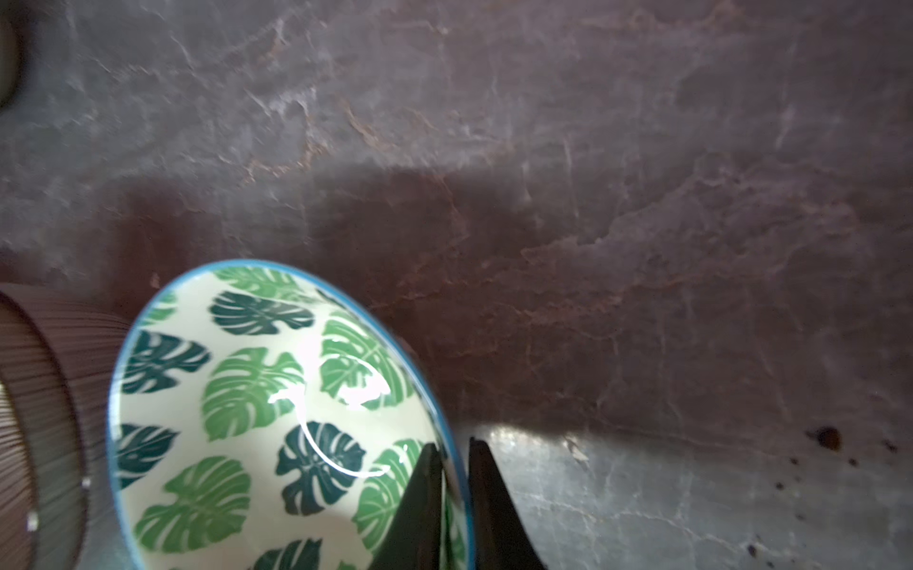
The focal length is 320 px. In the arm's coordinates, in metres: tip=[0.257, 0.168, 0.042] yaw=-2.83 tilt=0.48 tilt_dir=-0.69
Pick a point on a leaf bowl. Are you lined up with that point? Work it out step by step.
Leaf bowl: pixel (274, 414)
Spot straight below the gripper: (476, 409)
Offset right in the image ≈ -0.084 m
Offset up in the image ≈ -0.007 m
Image right, in the arm's axes = (cos(yaw), sin(yaw)) = (cos(-2.83), sin(-2.83)) = (-0.952, -0.307)
Image up, in the arm's axes = (-sin(yaw), cos(yaw)) = (0.307, -0.952)
Move = offset right × image right + offset up × image up = -0.084 × (-0.952, -0.307) + (-0.007) × (0.307, -0.952) = (0.078, 0.032) m
Target = tip + move = (0.257, 0.168) + (0.078, 0.032) = (0.335, 0.200) m
Length of the move = √(0.078² + 0.032²) = 0.084 m
Lined up (within 0.02 m)? 0.084 ≥ 0.02, so no
